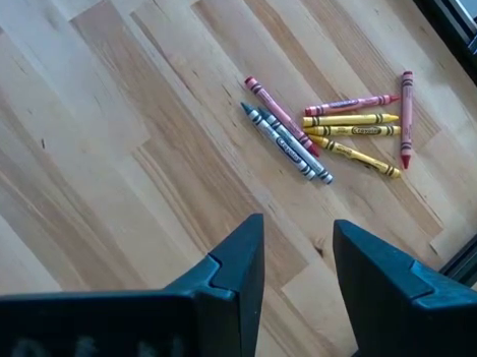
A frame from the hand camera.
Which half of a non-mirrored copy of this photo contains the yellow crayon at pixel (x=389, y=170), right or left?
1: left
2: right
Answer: 2
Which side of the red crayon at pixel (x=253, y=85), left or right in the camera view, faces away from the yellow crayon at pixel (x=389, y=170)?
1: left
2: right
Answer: 1
